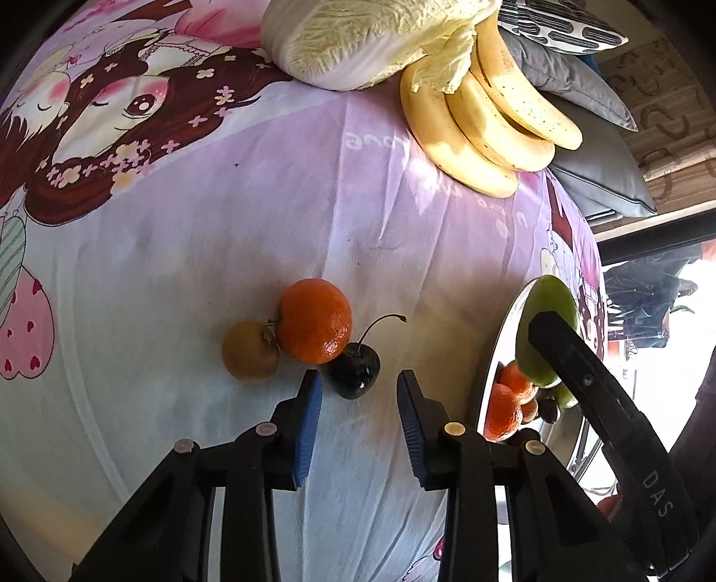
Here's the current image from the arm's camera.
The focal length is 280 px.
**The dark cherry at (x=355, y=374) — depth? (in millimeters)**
Approximately 123 mm

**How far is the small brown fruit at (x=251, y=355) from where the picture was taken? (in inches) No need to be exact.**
Approximately 4 in

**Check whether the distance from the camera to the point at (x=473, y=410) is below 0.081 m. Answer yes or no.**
No

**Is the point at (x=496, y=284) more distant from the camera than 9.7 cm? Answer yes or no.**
Yes

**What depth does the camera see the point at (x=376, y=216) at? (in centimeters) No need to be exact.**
Approximately 16 cm

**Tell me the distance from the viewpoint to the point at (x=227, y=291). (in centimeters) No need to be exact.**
Approximately 12 cm

